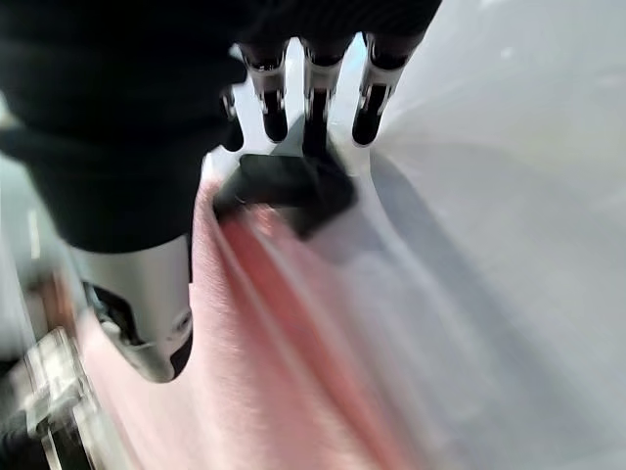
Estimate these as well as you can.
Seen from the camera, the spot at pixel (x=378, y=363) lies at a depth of 7.6 in.
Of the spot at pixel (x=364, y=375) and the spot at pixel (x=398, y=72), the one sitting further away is the spot at pixel (x=364, y=375).
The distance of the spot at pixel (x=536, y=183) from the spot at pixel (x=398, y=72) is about 3.7 in.
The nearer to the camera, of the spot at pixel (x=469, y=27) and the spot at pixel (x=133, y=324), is the spot at pixel (x=133, y=324).
